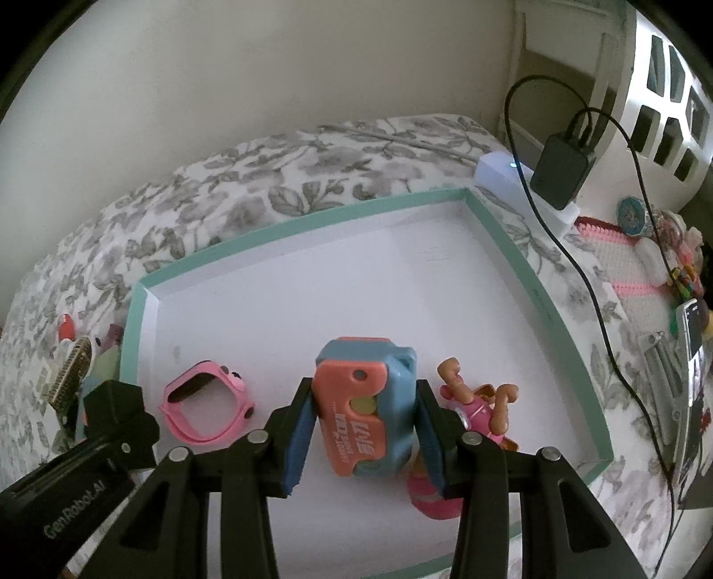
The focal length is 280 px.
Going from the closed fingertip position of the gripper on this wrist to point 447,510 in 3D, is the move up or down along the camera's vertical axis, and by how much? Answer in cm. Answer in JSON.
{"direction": "down", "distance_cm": 5.5}

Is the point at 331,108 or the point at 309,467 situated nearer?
the point at 309,467

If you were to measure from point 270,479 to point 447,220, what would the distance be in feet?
0.733

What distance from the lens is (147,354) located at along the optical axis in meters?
0.170

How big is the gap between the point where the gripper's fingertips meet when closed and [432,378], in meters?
0.050

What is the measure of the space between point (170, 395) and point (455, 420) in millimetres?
163

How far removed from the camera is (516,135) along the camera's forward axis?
347 millimetres

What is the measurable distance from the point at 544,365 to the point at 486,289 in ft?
0.227

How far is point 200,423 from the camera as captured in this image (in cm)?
14.8

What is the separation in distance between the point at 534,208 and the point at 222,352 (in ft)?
0.883

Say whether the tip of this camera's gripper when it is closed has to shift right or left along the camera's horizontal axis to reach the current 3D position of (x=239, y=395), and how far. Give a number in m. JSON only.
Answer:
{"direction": "left", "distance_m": 0.072}

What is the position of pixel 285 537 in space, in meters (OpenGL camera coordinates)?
(-0.044, -0.129, -0.114)

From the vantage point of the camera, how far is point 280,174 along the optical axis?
10.83 inches

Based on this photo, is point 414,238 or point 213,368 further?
point 414,238

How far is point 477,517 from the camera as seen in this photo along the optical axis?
0.046 metres

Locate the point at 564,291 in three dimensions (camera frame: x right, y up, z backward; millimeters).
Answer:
(171, 19, -184)

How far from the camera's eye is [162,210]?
27.4cm

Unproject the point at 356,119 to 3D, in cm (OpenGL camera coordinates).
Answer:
(-0.7, 29.8, -34.5)

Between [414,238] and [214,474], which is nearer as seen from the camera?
[214,474]

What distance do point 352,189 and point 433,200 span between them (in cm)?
8.4

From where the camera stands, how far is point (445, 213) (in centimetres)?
21.6

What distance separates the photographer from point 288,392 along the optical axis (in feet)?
0.518

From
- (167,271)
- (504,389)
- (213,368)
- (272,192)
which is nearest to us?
(504,389)

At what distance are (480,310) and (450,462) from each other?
0.129m

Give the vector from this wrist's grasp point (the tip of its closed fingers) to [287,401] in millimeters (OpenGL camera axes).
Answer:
(-45, -17, -26)

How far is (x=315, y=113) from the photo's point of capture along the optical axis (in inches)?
13.98

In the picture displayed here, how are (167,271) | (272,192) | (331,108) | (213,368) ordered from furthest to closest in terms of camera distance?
(331,108) > (272,192) > (167,271) > (213,368)
